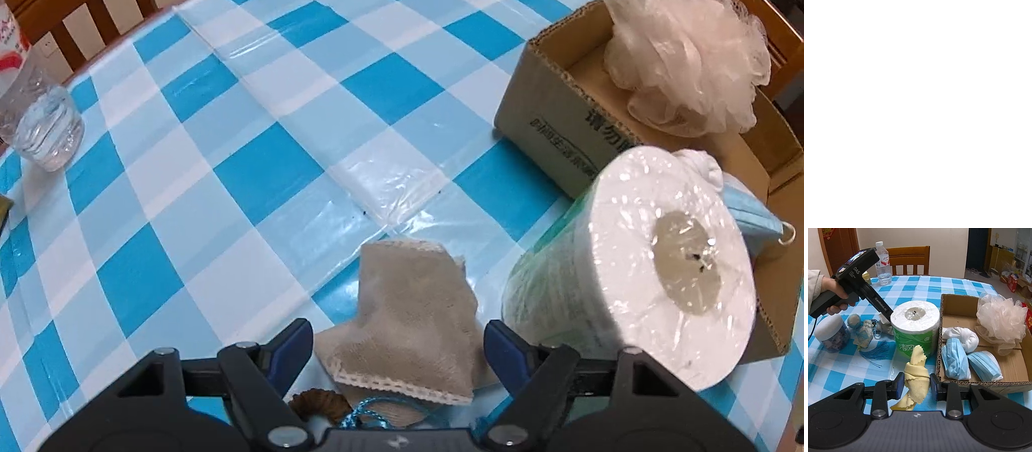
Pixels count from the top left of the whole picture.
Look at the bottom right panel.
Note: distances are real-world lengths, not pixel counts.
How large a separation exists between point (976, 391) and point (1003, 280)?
353.6 centimetres

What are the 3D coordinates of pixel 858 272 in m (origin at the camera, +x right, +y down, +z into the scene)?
(-0.110, -0.123, 0.189)

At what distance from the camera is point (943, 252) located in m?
1.628

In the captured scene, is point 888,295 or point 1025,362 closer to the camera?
point 1025,362

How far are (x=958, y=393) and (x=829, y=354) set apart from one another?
366 mm

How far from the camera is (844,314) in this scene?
0.423 m

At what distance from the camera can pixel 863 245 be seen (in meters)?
1.579

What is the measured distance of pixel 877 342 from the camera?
0.328 meters

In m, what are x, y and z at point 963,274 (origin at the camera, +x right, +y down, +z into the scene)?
(0.715, -1.096, 1.850)

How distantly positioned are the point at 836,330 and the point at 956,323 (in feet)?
1.058

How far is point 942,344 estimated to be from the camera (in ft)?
0.962

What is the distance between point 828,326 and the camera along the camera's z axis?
11.05 inches

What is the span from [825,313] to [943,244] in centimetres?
198.9

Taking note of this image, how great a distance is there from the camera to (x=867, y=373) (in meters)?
0.267

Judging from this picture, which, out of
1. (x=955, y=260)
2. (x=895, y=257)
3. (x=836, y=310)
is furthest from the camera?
(x=955, y=260)

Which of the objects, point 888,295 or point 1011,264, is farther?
point 1011,264

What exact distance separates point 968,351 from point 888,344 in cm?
19.2

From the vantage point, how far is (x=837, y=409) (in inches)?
2.08

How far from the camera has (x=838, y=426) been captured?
4.1 centimetres

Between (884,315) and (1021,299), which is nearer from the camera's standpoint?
(884,315)

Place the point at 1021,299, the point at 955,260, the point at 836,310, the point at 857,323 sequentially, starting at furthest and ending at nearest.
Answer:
the point at 1021,299
the point at 955,260
the point at 857,323
the point at 836,310

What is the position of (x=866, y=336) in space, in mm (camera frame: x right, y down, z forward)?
(-141, -9, 317)

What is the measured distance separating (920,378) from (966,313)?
293 millimetres
